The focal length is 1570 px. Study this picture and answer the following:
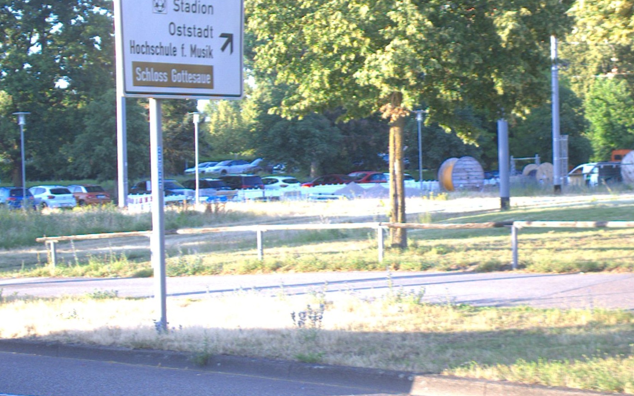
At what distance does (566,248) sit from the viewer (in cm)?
2507

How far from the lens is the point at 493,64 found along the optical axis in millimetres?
24997

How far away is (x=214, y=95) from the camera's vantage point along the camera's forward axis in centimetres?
1557

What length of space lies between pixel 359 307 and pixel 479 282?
3333 millimetres

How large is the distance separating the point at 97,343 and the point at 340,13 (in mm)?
10958

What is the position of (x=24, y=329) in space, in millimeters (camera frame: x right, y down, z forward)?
(-2890, 1290, 15476)

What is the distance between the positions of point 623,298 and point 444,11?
8021 millimetres

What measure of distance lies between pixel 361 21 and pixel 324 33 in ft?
7.13

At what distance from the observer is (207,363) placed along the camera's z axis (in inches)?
519

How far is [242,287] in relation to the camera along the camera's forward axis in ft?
69.7

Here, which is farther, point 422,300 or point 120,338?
point 422,300

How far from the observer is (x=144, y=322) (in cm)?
1547

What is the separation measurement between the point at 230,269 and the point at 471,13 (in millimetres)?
5670

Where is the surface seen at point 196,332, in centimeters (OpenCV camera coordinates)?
(-112, 124, 1454)

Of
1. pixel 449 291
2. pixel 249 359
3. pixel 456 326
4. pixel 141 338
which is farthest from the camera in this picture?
pixel 449 291

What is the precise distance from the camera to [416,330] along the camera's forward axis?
15354mm

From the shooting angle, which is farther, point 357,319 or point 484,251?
point 484,251

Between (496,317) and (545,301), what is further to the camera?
(545,301)

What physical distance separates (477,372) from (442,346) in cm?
238

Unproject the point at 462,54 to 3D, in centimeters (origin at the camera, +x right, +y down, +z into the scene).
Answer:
(225, -222, 2426)

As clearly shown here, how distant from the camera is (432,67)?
78.0 feet

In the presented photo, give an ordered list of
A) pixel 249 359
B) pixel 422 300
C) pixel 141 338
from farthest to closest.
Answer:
pixel 422 300 → pixel 141 338 → pixel 249 359

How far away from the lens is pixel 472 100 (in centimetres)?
2510
